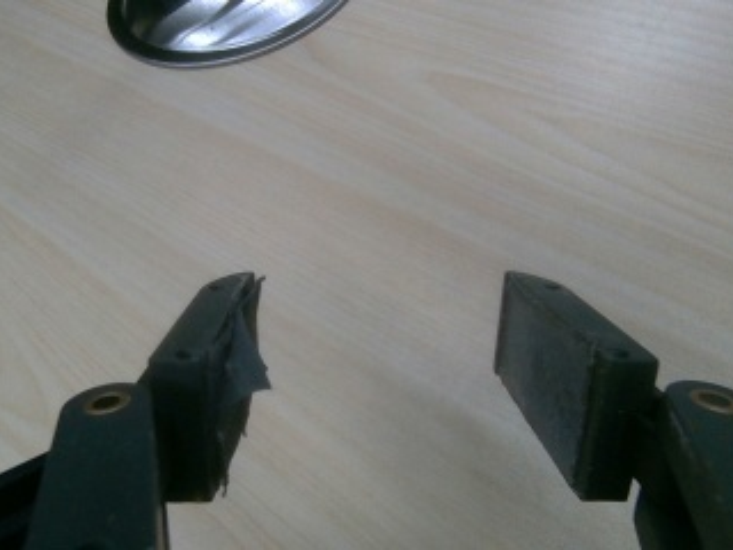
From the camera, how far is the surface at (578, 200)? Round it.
18 cm
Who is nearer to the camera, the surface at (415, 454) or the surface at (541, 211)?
The surface at (415, 454)
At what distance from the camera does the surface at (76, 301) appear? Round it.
18 cm
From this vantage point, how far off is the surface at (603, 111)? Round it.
19 cm
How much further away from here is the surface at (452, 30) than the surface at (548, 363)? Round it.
14 cm
